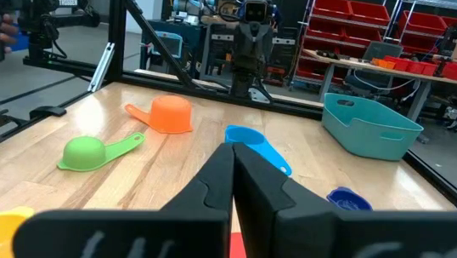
If a line-scan sensor read this frame column by column starting from the left edge, which would it capture first, the blue measuring cup at pixel column 239, row 134 or the orange cup at pixel column 166, row 118?
the orange cup
Counting items across the picture from one side, which side, right or left, should you count from for the orange cup at pixel column 166, row 118 to be counted before the blue measuring cup at pixel column 239, row 134?
left
